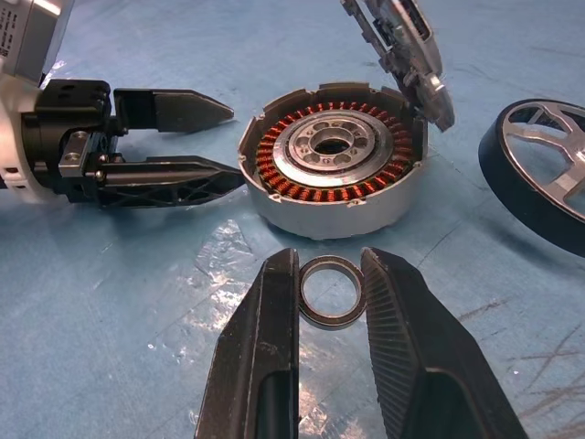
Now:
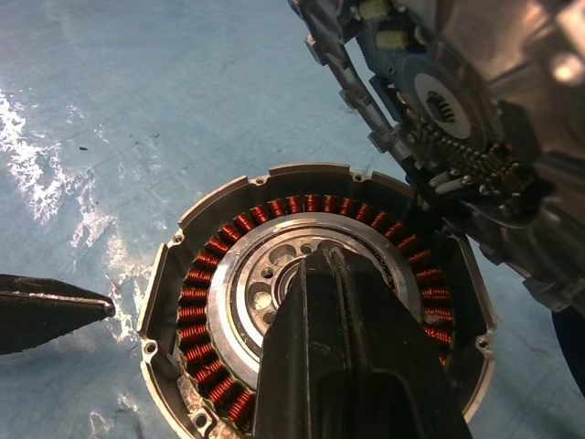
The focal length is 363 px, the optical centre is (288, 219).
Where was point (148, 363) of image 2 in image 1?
[249, 170]
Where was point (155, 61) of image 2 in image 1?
[228, 43]
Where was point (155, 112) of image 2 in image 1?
[232, 75]
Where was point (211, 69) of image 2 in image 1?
[269, 45]
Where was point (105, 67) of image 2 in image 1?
[193, 49]
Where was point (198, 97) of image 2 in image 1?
[261, 63]
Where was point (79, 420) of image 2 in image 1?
[205, 228]
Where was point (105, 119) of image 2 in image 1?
[198, 81]
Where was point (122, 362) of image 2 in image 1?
[225, 203]
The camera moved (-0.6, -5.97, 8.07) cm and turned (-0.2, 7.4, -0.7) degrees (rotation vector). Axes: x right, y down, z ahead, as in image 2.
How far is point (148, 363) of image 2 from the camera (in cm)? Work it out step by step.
Match in image 1: (249, 170)
Lens distortion: small
With the camera's turn undone = (249, 170) rotated by (0.2, -7.4, 0.7) degrees = (201, 167)
Shift in y = 167 − 363 = -196 px
Pixels from centre = 167 − 219 = -52 px
Depth = (focal length × move down − pixels from centre × move ahead) ÷ shift = (363 × (-5.97) − (-52) × 8.07) ÷ (-196) = (-2167.11 − (-419.64)) ÷ (-196) = -1747.47 ÷ (-196) = 8.9 cm
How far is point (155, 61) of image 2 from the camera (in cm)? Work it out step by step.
Match in image 1: (228, 43)
Lens distortion: small
With the camera's turn undone = (228, 43) rotated by (0.2, -7.4, 0.7) degrees = (181, 35)
Shift in x = 181 − 155 = 26 px
Pixels from centre = 181 − 288 = -107 px
Depth = (focal length × move right − pixels from centre × move ahead) ÷ shift = (363 × (-0.6) − (-107) × 8.07) ÷ 26 = (-217.8 − (-863.49)) ÷ 26 = 645.69 ÷ 26 = 24.8 cm
